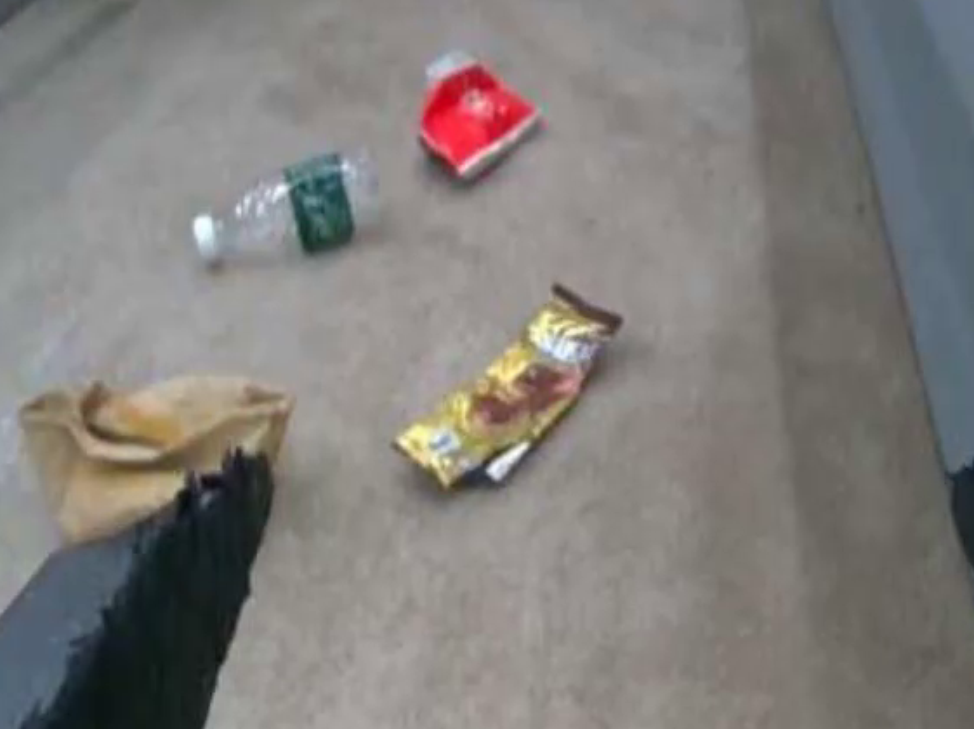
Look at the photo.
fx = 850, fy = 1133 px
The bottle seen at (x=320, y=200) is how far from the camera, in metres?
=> 0.820 metres or so.
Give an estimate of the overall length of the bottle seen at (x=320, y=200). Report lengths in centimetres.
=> I make the bottle seen at (x=320, y=200) about 17.7 centimetres.
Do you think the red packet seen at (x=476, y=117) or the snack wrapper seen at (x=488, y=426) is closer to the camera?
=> I'd say the snack wrapper.
